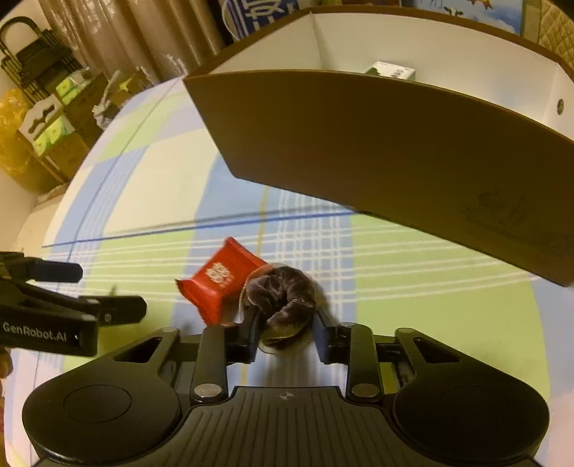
A straight line from the dark velvet scrunchie at pixel (283, 298) to the brown cardboard box at pixel (377, 154) would be 10.1 centimetres long.
Taking depth into account, the small green-and-white carton at pixel (393, 70) and the red snack packet at pixel (220, 283) are 31.6 centimetres apart.
Along the camera's viewing axis, the brown cardboard box at pixel (377, 154) is 15.0 centimetres out.
Relative to the camera, the red snack packet at pixel (220, 283) sits at a depth of 18.1 centimetres.
